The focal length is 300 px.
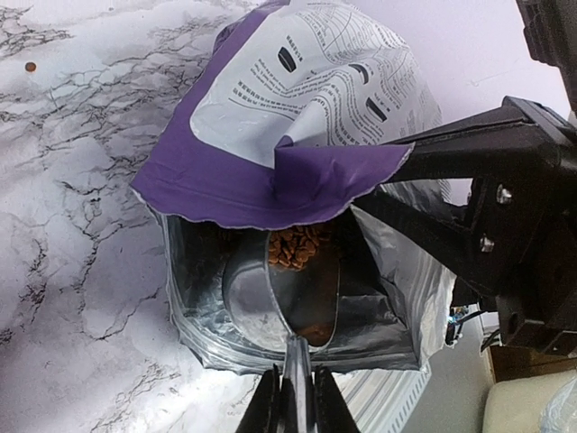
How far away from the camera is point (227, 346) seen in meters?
0.141

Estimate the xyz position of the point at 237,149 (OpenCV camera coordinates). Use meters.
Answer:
(-0.025, -0.032, 0.129)

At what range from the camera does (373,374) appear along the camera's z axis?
300 mm

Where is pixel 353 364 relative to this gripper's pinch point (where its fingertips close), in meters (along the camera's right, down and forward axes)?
(0.032, 0.025, 0.059)

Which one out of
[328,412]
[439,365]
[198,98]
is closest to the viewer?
[328,412]

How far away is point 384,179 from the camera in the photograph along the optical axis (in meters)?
0.098

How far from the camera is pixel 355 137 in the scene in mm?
156

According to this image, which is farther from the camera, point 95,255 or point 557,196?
point 95,255

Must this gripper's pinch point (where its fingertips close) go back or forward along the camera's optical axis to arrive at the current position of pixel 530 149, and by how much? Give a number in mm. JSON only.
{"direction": "back", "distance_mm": 20}

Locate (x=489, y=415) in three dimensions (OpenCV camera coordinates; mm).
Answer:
(445, 438, 498)

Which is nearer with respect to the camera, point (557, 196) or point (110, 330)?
point (557, 196)

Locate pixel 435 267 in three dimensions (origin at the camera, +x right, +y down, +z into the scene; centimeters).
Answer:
(6.6, 2.1, 13.0)

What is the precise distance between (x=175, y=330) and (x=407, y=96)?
0.230 metres

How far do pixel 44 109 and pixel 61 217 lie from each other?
3.17 inches

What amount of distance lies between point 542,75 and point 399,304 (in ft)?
1.977

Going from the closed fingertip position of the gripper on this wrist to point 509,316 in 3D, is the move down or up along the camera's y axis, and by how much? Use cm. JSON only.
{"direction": "up", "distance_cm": 2.0}

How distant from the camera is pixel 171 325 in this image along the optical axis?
17.9cm

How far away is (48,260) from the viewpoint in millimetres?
137

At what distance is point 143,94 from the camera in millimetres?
210

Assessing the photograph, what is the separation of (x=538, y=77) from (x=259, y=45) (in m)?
0.606

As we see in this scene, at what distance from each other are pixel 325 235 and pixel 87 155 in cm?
16.5

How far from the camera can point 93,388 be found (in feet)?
0.433

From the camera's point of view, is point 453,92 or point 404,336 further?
point 453,92

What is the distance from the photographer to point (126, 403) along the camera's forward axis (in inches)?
5.57

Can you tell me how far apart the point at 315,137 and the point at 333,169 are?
32 millimetres

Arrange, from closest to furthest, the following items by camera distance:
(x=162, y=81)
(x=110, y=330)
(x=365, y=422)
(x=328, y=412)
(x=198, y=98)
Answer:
(x=328, y=412)
(x=198, y=98)
(x=110, y=330)
(x=162, y=81)
(x=365, y=422)

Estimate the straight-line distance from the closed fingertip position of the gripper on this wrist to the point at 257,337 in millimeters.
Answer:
42
